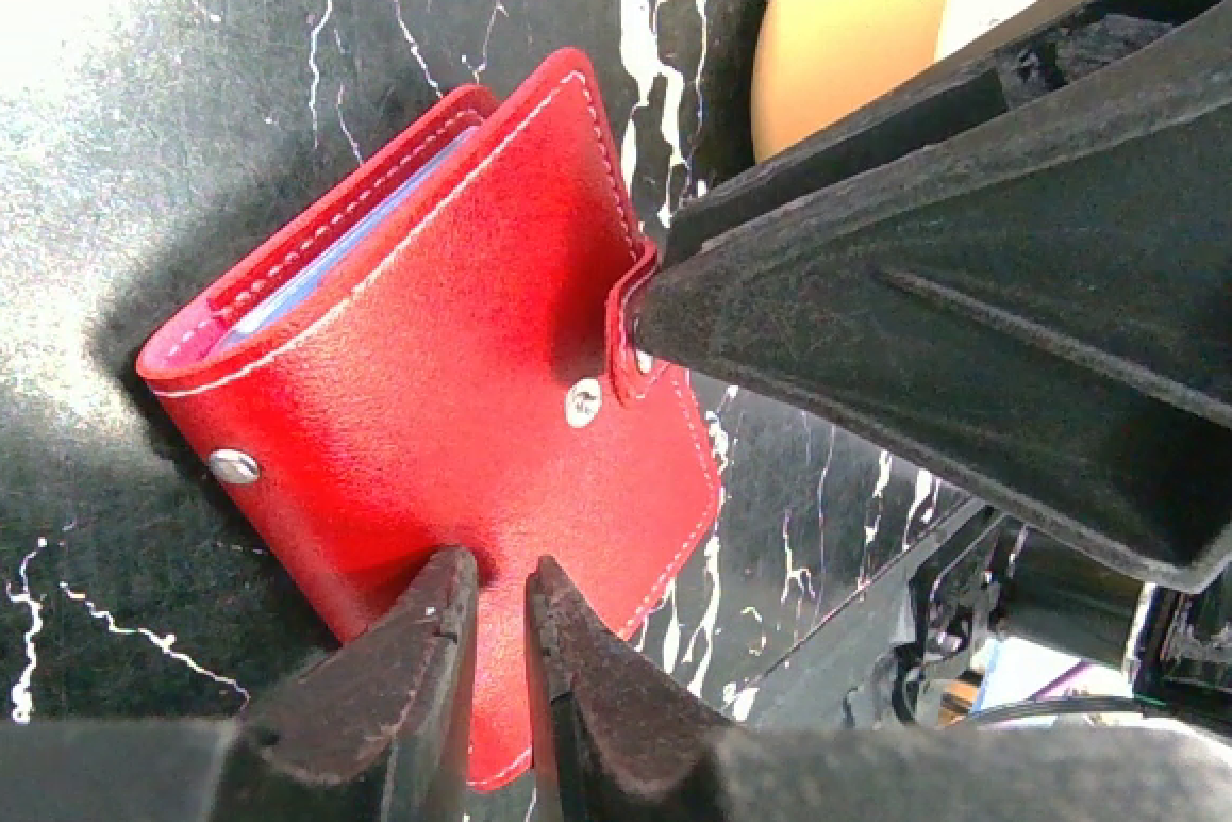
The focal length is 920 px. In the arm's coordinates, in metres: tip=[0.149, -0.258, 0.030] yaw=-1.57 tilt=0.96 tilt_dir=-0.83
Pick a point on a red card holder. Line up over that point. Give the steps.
Red card holder: pixel (441, 412)
Going straight down, the gripper lands at: (485, 568)
Gap right in the image ≈ -0.011 m
Gap up in the image ≈ 0.029 m
Image right, in the arm's axes = (cos(yaw), sin(yaw)) = (cos(-1.57), sin(-1.57)) = (0.001, -1.000)
Image up, in the arm's axes = (-sin(yaw), cos(yaw)) = (1.000, 0.001)
Move = gap right × image right + gap up × image up = -0.011 × (0.001, -1.000) + 0.029 × (1.000, 0.001) = (0.029, 0.011) m
New position = tip + move = (0.149, -0.258) + (0.029, 0.011) = (0.178, -0.247) m
Distance to move = √(0.029² + 0.011²) = 0.031 m
Lined up already (within 0.02 m)? 0.031 ≥ 0.02, so no
